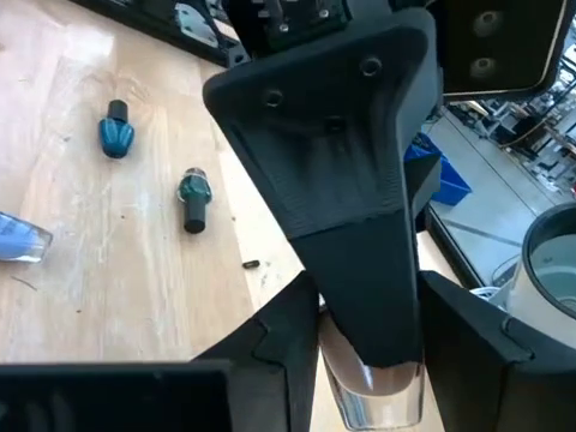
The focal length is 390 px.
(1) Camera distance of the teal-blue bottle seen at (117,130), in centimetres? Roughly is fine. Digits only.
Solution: 30
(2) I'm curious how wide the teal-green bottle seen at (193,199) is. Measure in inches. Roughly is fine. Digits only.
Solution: 1
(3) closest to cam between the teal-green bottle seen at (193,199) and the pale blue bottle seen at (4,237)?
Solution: pale blue bottle
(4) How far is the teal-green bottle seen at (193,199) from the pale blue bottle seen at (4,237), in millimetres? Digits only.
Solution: 123
